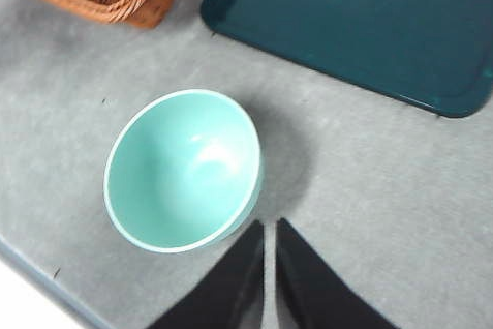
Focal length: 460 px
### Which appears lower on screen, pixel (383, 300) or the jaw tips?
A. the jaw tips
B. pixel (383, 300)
B. pixel (383, 300)

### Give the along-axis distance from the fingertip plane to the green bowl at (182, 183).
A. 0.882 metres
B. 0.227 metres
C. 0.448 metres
B. 0.227 metres

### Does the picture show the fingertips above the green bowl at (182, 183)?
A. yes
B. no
B. no

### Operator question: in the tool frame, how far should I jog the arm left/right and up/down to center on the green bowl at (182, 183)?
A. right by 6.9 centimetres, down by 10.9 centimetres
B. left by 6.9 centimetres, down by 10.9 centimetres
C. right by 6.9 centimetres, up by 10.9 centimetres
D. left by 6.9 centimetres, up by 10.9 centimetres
B. left by 6.9 centimetres, down by 10.9 centimetres

